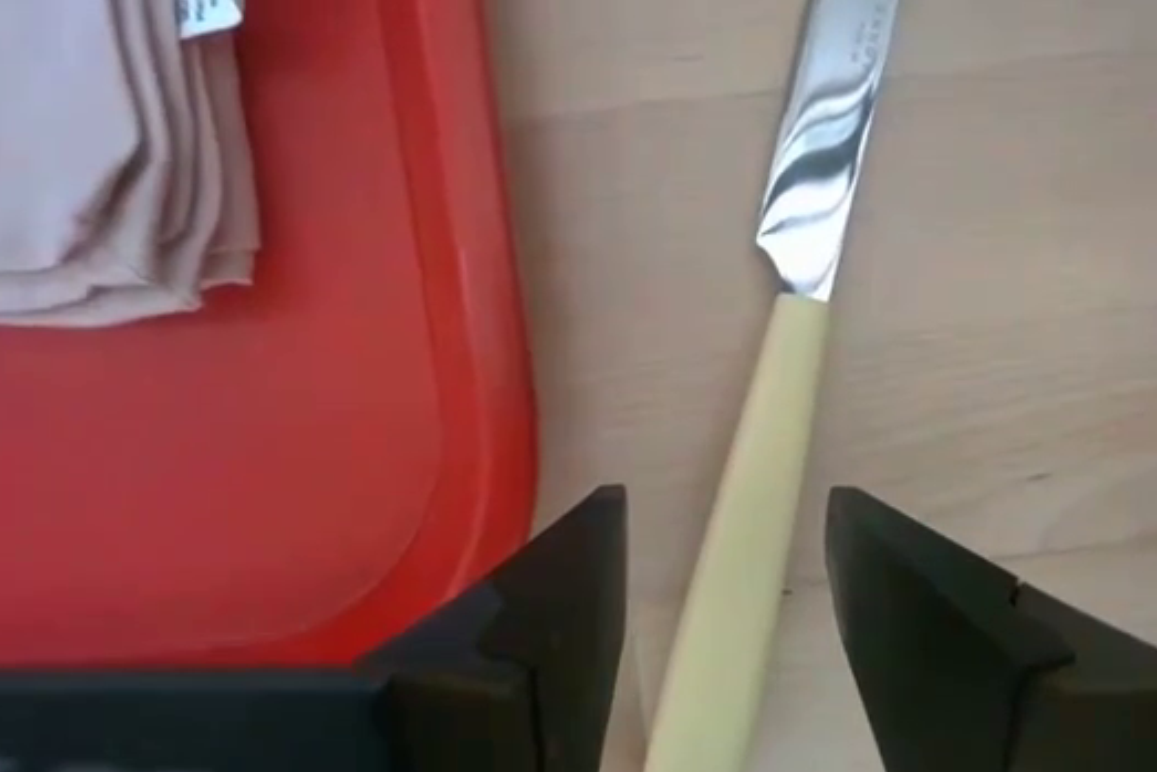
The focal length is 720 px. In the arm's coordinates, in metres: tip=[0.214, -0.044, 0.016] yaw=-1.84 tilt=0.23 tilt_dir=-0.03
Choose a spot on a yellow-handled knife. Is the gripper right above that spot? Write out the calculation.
Yellow-handled knife: pixel (711, 691)
Spot straight below the gripper: (733, 475)
Error right in the picture ≈ -0.004 m
Error up in the picture ≈ -0.038 m
Picture right, in the arm's axes = (cos(yaw), sin(yaw)) = (cos(-1.84), sin(-1.84)) = (-0.266, -0.964)
Picture up, in the arm's axes = (-sin(yaw), cos(yaw)) = (0.964, -0.266)
Move = error right · picture right + error up · picture up = -0.004 · (-0.266, -0.964) + (-0.038) · (0.964, -0.266) = (-0.036, 0.014) m
Goal = tip + move = (0.214, -0.044) + (-0.036, 0.014) = (0.178, -0.030) m
Distance to move = √((-0.036)² + 0.014²) = 0.039 m
Lined up (within 0.02 m)? 0.039 ≥ 0.02, so no
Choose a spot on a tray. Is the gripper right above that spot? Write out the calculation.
Tray: pixel (251, 461)
Spot straight below the gripper: (733, 475)
Error right in the picture ≈ -0.097 m
Error up in the picture ≈ 0.000 m
Picture right, in the arm's axes = (cos(yaw), sin(yaw)) = (cos(-1.84), sin(-1.84)) = (-0.266, -0.964)
Picture up, in the arm's axes = (-sin(yaw), cos(yaw)) = (0.964, -0.266)
Move = error right · picture right + error up · picture up = -0.097 · (-0.266, -0.964) + 0.000 · (0.964, -0.266) = (0.026, 0.094) m
Goal = tip + move = (0.214, -0.044) + (0.026, 0.094) = (0.240, 0.050) m
Distance to move = √(0.026² + 0.094²) = 0.098 m
Lined up (within 0.02 m)? 0.098 ≥ 0.02, so no
